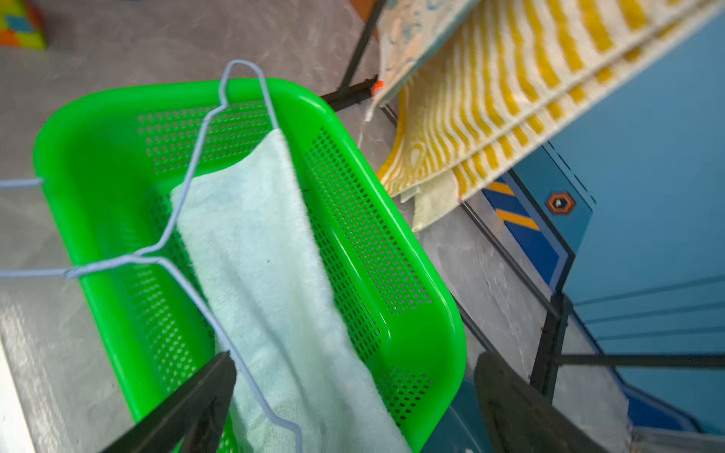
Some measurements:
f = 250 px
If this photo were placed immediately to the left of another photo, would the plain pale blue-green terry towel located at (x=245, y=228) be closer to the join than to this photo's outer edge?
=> no
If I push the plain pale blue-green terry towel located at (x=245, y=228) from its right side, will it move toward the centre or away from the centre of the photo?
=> away from the centre
